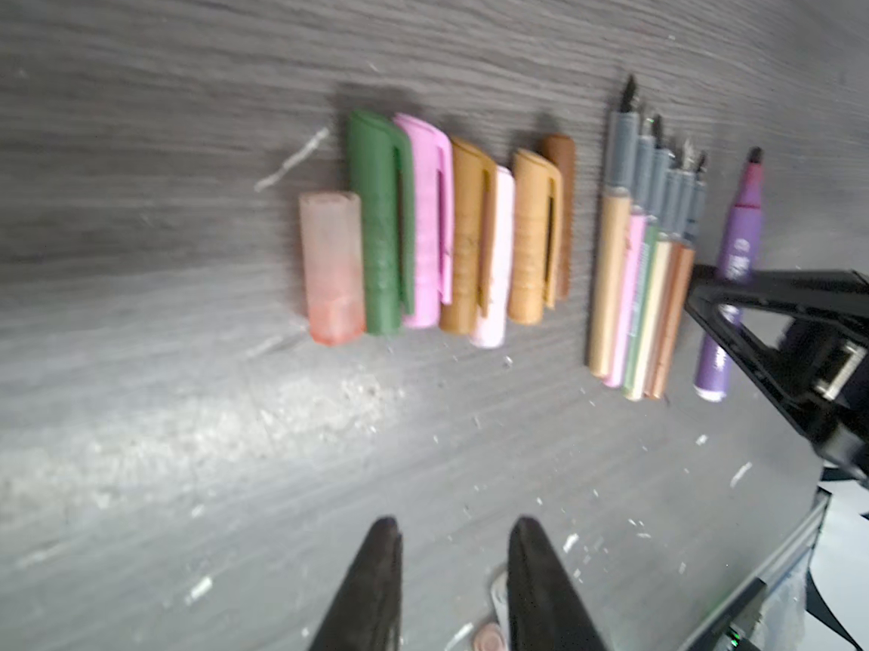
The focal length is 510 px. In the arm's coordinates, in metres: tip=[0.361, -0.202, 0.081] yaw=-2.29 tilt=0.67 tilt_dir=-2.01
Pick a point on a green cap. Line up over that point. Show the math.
Green cap: at (380, 152)
Going straight down, the gripper lands at: (299, 390)
Offset right in the image ≈ 0.022 m
Offset up in the image ≈ 0.063 m
Image right, in the arm's axes = (cos(yaw), sin(yaw)) = (cos(-2.29), sin(-2.29)) = (-0.659, -0.752)
Image up, in the arm's axes = (-sin(yaw), cos(yaw)) = (0.752, -0.659)
Move = offset right * image right + offset up * image up = 0.022 * (-0.659, -0.752) + 0.063 * (0.752, -0.659) = (0.033, -0.058) m
New position = tip + move = (0.361, -0.202) + (0.033, -0.058) = (0.394, -0.260) m
Distance to move = sqrt(0.033^2 + (-0.058)^2) = 0.067 m
Lined up to begin with (within 0.02 m)? 0.067 >= 0.02, so no
